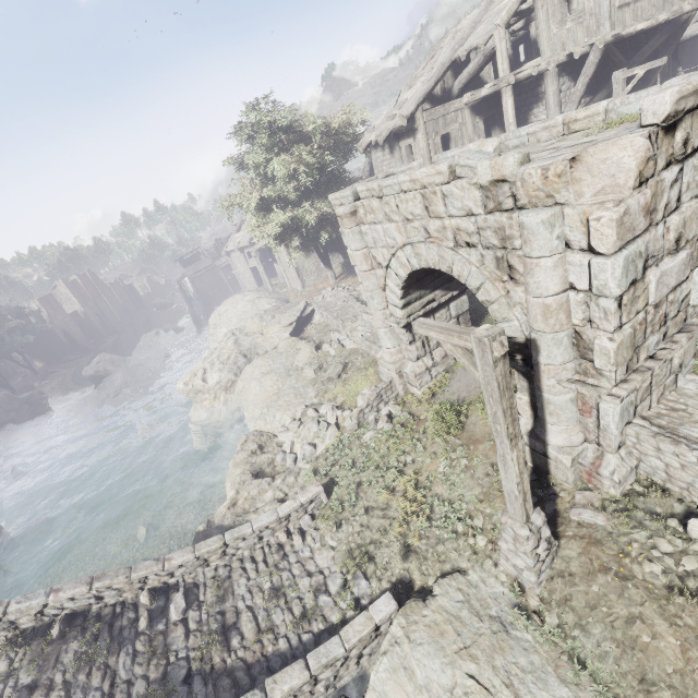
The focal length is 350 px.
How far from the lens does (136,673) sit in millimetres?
6836

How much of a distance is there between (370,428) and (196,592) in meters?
6.14

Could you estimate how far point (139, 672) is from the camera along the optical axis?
22.5 feet

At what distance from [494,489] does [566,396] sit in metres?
2.71

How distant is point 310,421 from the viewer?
13.5 metres

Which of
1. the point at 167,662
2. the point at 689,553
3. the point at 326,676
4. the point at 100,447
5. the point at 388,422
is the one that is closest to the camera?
the point at 689,553

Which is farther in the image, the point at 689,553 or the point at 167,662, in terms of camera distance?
the point at 167,662

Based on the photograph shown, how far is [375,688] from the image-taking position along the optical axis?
605cm

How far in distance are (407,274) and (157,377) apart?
35.5m

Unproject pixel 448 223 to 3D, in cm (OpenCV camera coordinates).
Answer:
(192, -243, 672)

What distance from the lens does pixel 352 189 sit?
9125 mm

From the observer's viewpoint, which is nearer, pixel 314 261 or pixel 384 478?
pixel 384 478

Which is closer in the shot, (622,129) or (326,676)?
(622,129)

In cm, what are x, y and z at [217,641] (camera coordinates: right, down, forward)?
(-278, 620, 739)

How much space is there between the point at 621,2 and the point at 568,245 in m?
13.8

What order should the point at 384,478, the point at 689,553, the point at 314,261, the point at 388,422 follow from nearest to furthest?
1. the point at 689,553
2. the point at 384,478
3. the point at 388,422
4. the point at 314,261

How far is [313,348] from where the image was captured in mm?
17859

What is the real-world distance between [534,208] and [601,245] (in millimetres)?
1078

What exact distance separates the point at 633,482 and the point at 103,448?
29352 millimetres

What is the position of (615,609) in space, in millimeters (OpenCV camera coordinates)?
(4038, 3939, 5285)

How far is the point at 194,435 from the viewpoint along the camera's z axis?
1933cm

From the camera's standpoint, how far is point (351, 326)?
18172mm

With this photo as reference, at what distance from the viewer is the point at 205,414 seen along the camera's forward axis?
20781 mm
